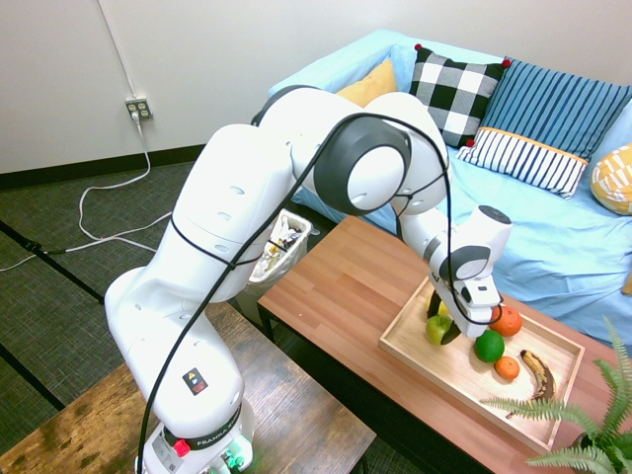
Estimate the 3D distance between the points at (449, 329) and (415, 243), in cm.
25.2
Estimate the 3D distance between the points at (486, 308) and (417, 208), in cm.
34.9
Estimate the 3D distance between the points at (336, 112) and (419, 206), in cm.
20.8
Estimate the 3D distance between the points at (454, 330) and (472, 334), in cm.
6.6
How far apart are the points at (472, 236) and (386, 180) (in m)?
0.382
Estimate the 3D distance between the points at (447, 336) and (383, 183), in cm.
61.0
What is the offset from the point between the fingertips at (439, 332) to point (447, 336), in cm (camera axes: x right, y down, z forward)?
0.0, -0.5, -5.6
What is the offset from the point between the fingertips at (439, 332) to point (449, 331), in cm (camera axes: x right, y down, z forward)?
0.2, -1.8, -6.4
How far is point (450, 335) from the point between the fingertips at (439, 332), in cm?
6.7
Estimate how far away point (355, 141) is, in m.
0.368
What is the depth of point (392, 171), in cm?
38.8
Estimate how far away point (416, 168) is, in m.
0.487
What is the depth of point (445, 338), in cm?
88.6
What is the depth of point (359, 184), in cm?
37.8
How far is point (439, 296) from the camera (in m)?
0.911
